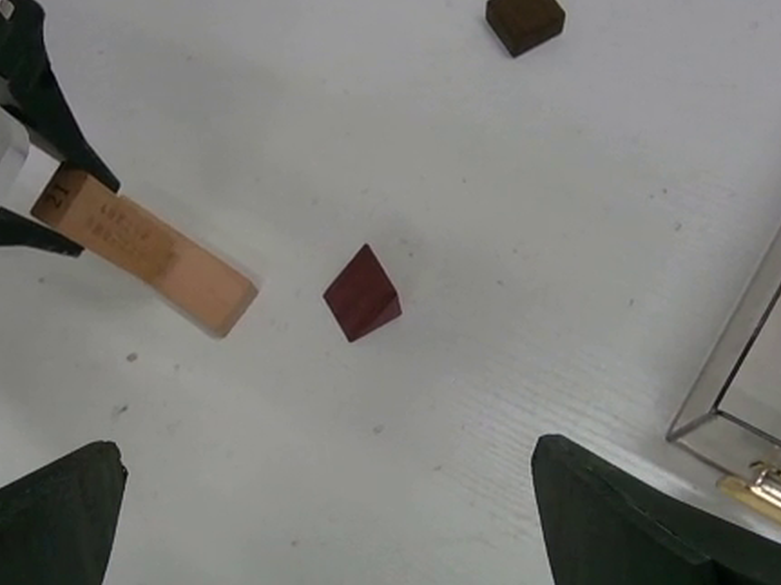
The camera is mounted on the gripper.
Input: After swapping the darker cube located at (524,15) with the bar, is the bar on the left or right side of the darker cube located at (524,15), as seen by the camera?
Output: right
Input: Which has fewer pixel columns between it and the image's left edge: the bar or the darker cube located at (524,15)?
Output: the bar
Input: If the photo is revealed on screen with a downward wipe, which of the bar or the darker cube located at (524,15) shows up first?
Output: the darker cube
